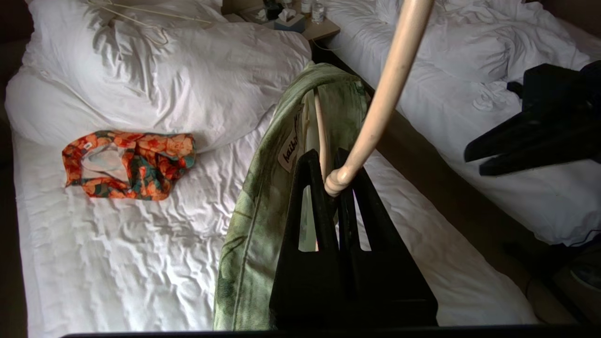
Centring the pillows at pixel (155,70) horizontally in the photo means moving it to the right.
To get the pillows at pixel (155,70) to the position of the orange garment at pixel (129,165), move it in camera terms 7.5 cm to the left, 30.7 cm down and 1.5 cm back.
